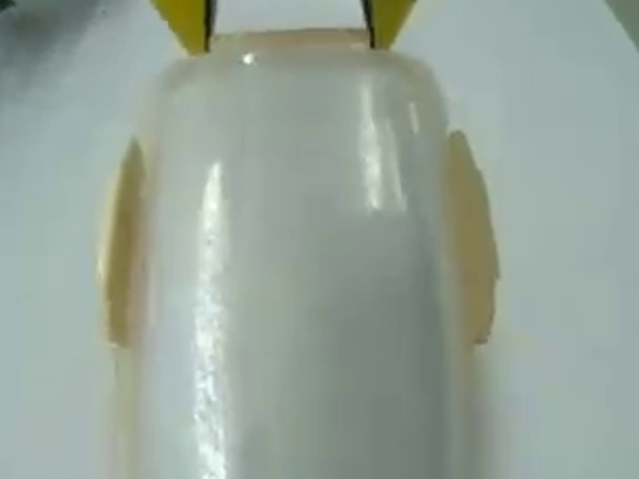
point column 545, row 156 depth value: 9.9 inches.
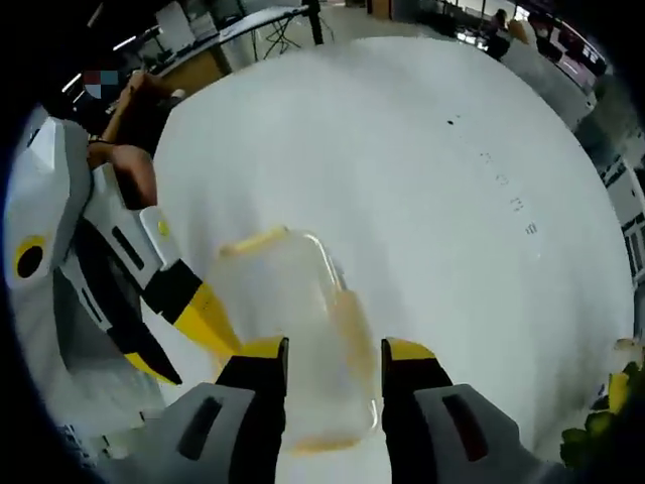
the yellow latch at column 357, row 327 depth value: 7.9 inches.
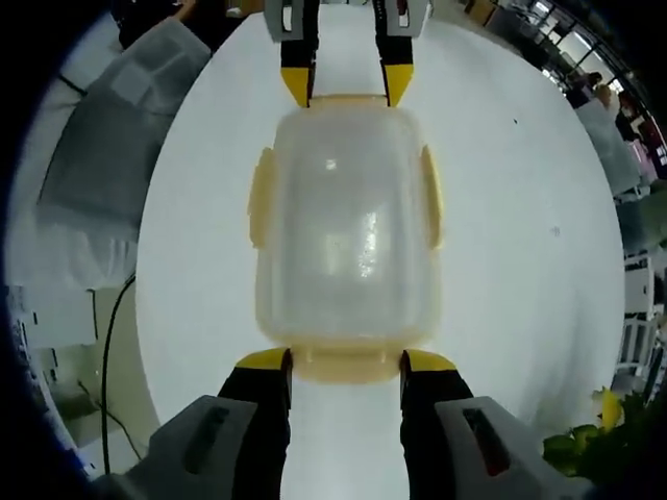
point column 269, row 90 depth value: 9.3 inches.
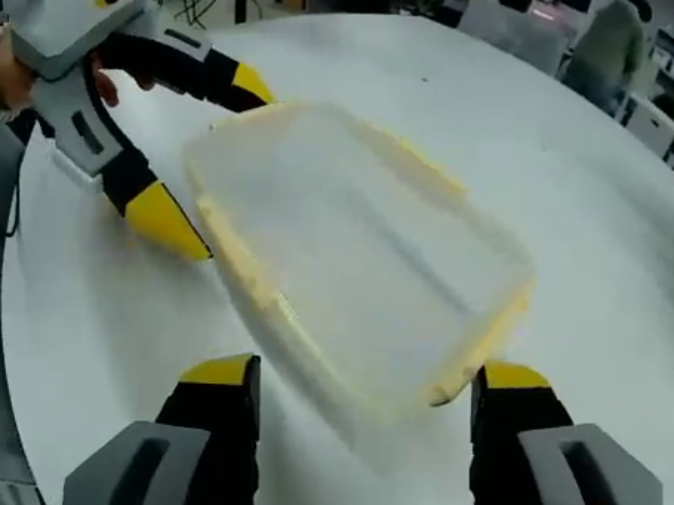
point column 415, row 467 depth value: 5.1 inches.
